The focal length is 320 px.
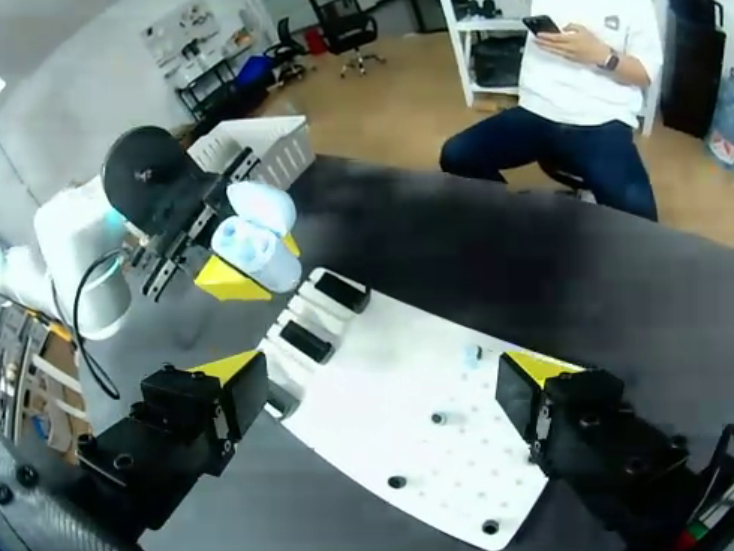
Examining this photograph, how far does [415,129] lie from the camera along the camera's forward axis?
5.907 feet

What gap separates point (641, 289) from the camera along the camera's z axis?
20.7 cm

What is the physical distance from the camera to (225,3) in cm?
283.7

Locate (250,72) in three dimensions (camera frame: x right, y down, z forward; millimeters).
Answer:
(-1530, -2496, 3208)

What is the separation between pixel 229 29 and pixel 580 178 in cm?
467.1

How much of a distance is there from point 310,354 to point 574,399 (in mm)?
240

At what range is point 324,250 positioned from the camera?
380mm

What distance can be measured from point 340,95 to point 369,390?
2.850 metres

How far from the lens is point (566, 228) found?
10.72 inches

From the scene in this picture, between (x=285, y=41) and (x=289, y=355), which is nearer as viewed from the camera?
(x=289, y=355)

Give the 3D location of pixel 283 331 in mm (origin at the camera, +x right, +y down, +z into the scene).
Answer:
(-80, 54, 294)

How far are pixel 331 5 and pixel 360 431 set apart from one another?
3435mm

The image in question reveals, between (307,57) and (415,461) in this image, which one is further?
(307,57)

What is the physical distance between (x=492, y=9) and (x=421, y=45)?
1857 mm

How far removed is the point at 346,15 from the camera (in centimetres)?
230.3

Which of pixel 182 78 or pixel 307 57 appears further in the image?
pixel 307 57

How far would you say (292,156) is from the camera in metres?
0.471

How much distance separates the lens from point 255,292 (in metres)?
0.160

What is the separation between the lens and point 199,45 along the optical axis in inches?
115.64

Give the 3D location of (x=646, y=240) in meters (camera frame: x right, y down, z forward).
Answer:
(0.278, -0.028, 0.225)

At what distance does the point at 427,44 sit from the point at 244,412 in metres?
3.686

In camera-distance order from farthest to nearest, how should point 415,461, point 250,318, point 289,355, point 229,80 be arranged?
point 229,80 → point 250,318 → point 289,355 → point 415,461

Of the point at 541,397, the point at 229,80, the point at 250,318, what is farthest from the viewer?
the point at 229,80
